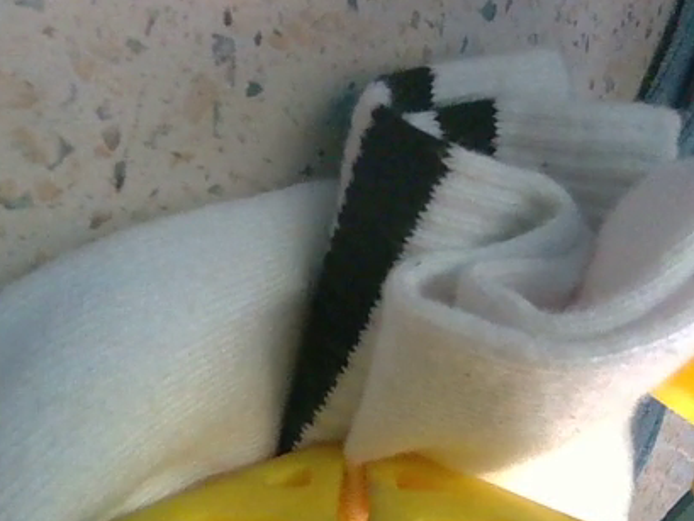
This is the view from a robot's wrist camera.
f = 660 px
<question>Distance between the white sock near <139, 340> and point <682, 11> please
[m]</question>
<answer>I'd say 0.147 m.</answer>
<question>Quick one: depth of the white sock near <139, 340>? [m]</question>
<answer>Roughly 0.066 m from the viewpoint.</answer>
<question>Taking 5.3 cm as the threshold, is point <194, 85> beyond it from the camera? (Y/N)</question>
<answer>Y</answer>
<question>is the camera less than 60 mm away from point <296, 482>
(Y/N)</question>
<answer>N</answer>
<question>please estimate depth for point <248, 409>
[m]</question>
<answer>0.078 m or so.</answer>
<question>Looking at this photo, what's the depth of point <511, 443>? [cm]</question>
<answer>Roughly 7.1 cm.</answer>
